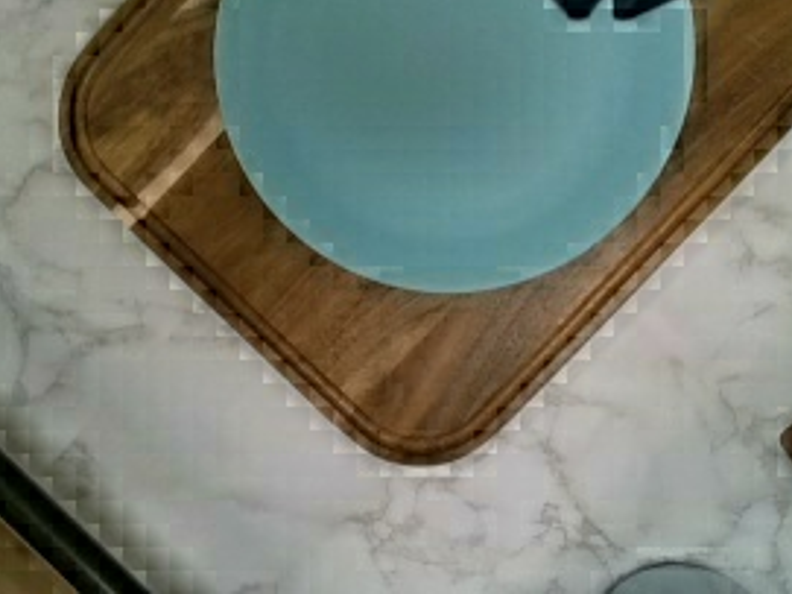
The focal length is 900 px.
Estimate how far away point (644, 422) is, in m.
0.499
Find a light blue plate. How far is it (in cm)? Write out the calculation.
Pixel: (454, 124)
Opposite edges: (224, 2), (641, 194)
Size in the image = √((641 - 224)² + (194 - 2)²) = 459 px
Real size ≈ 24.4 cm
Distance = focal length × real size / size in the image = 900 × 24.4 / 459 = 47.8 cm
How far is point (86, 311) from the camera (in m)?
0.522
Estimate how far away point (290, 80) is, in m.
0.491
